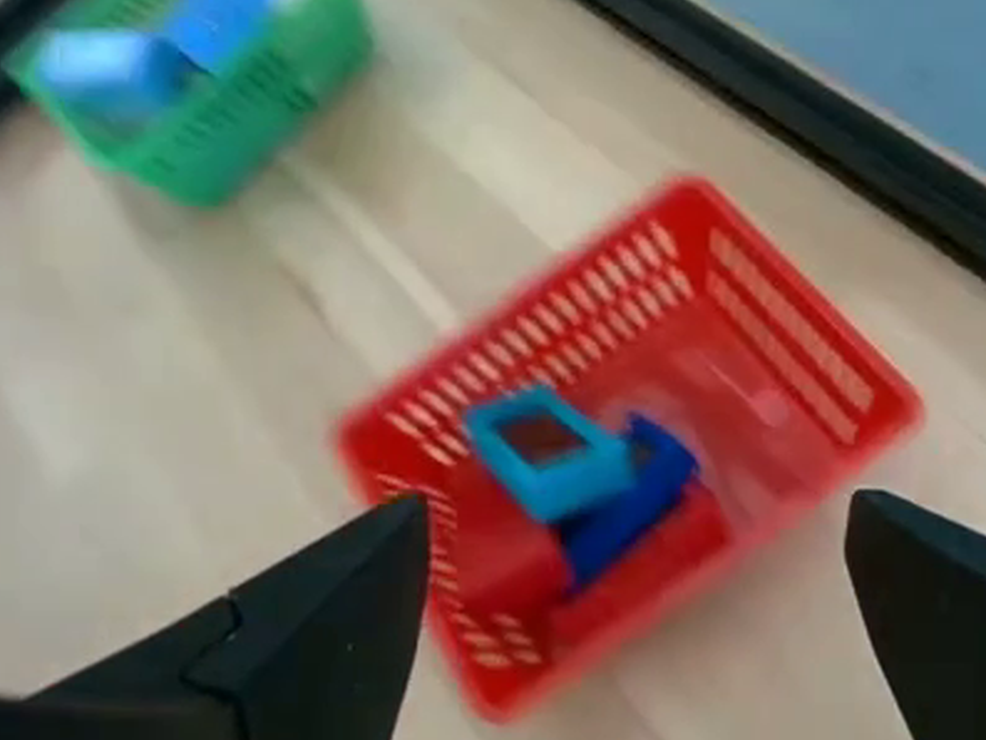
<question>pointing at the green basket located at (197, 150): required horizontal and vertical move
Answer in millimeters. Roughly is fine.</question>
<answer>186 mm to the left, 29 mm up</answer>
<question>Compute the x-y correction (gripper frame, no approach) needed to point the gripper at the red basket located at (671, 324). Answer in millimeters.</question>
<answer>27 mm to the right, 29 mm down</answer>
